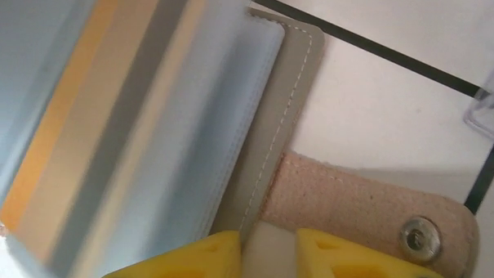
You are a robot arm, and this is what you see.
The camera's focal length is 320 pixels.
Determine how far the end effector tips are from the grey bifold card holder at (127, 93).
0.061 metres
